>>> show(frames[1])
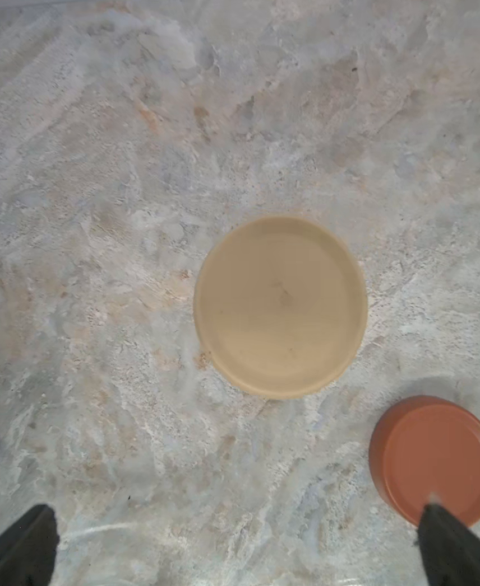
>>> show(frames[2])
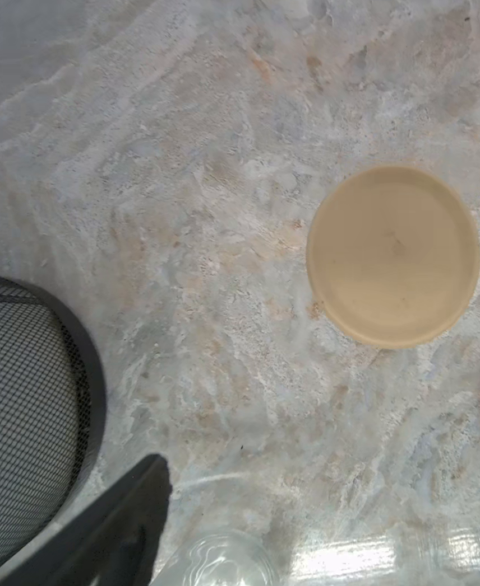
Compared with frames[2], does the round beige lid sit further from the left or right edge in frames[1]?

right

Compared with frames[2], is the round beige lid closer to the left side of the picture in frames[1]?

yes

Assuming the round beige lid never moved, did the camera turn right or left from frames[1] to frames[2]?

left

